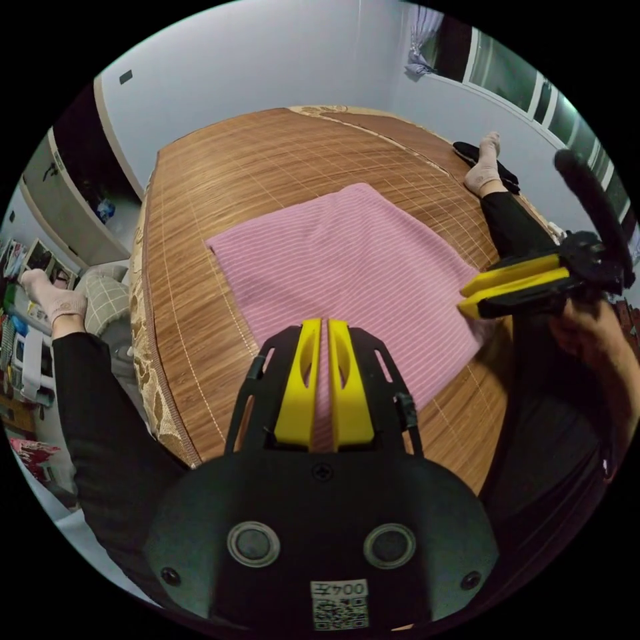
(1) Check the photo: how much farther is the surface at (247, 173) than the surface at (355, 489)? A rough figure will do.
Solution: 30 cm
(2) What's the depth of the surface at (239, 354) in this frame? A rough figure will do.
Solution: 20 cm
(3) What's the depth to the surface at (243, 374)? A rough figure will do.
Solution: 19 cm
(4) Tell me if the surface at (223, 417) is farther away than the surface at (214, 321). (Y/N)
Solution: N
